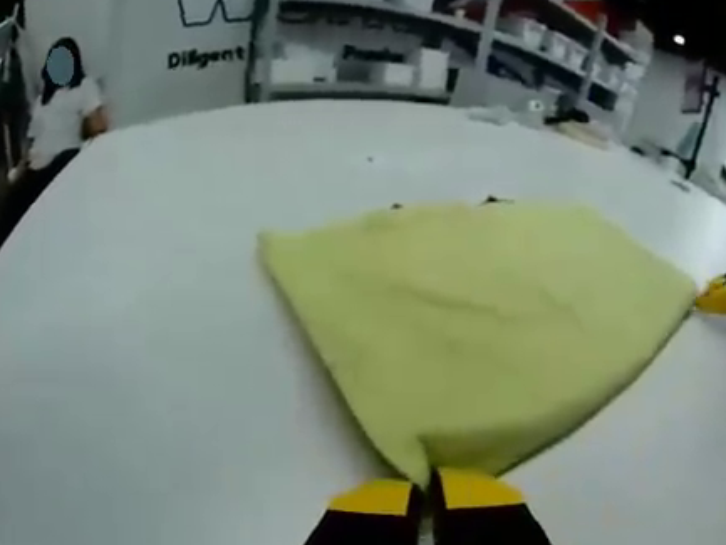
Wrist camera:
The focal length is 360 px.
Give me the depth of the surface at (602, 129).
106.5 cm
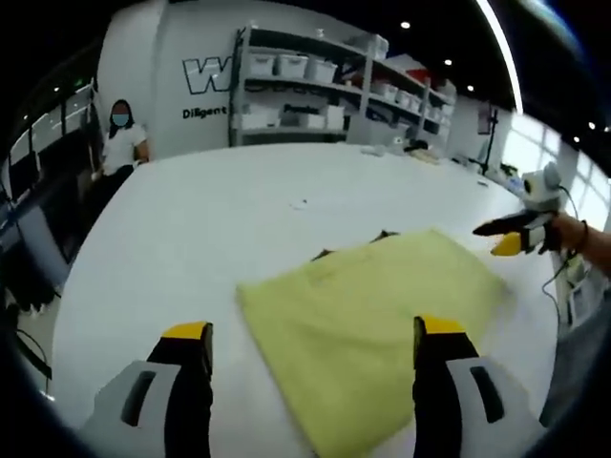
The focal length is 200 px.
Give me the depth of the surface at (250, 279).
22.5 cm
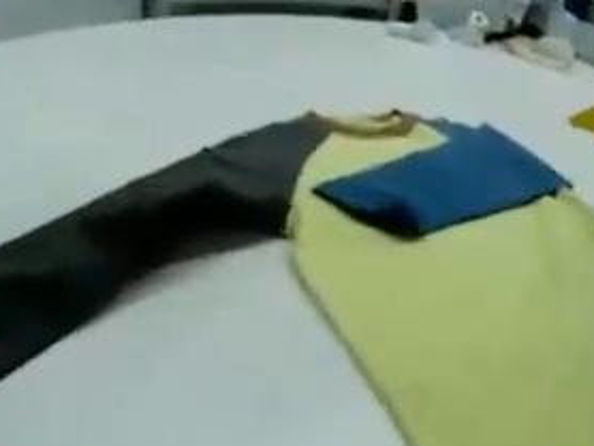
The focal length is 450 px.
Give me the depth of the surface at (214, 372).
20.9 cm
